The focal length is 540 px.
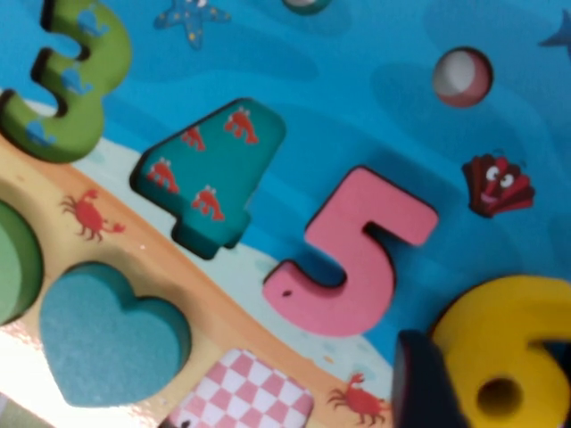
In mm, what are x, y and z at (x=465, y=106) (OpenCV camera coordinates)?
(40, -25, 117)

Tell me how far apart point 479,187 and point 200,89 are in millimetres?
65

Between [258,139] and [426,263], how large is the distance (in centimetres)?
4.8

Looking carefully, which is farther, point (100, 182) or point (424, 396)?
point (100, 182)

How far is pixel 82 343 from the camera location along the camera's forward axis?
5.03 inches

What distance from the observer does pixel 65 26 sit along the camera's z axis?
4.97 inches

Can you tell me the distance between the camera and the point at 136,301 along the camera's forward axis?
129 mm

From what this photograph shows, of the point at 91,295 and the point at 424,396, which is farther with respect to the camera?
the point at 91,295

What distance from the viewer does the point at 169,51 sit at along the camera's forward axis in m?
0.122

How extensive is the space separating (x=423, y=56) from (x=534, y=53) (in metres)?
0.023

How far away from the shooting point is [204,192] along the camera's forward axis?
129 mm

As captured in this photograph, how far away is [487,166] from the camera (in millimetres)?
117

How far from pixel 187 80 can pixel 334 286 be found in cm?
5.8

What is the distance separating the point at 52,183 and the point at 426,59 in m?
0.091

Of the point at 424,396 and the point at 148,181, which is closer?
the point at 424,396

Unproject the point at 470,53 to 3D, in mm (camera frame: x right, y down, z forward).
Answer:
(41, -36, 116)

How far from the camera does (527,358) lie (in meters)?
0.107

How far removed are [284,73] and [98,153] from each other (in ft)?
0.155

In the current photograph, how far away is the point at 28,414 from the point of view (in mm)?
142

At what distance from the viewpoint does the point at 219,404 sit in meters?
0.135

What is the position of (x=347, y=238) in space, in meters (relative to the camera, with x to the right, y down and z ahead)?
(0.015, 0.004, 0.116)
